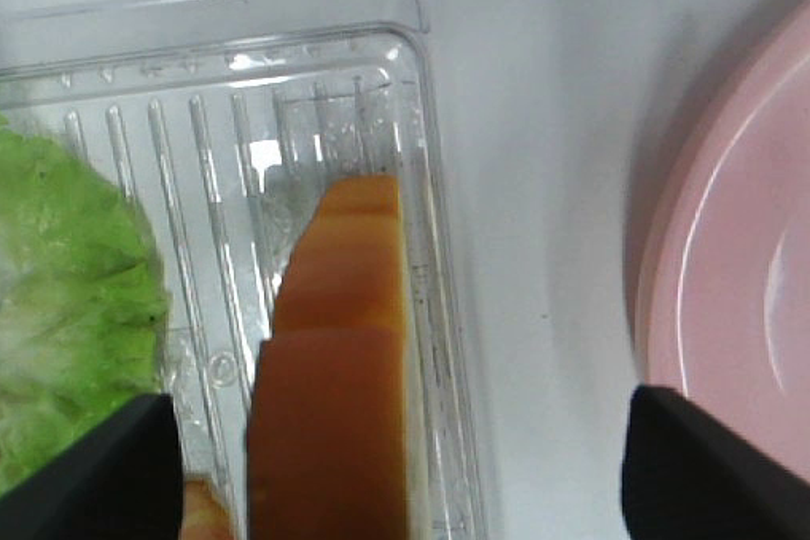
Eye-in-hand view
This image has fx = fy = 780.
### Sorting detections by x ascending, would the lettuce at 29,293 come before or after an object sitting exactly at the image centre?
before

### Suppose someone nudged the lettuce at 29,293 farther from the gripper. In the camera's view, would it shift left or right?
left

